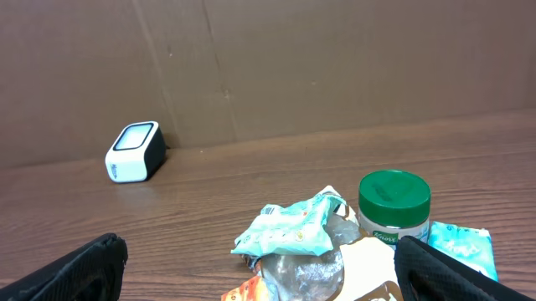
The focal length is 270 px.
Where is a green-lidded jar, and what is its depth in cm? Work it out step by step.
Pixel: (395, 193)
Edges: (394, 170), (394, 247)
Size in pixels = 247 - 170 = 77 px
Physical size ≈ 8.0 cm
Distance = focal length × physical size / size in pixels = 270 × 8.0 / 77 = 28.1 cm
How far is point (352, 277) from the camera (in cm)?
23.1
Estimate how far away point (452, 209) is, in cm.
33.7
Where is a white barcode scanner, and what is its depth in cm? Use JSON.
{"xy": [136, 153], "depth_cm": 53.6}
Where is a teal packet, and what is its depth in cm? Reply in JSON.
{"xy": [464, 242], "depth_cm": 25.7}
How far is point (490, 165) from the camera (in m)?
0.40
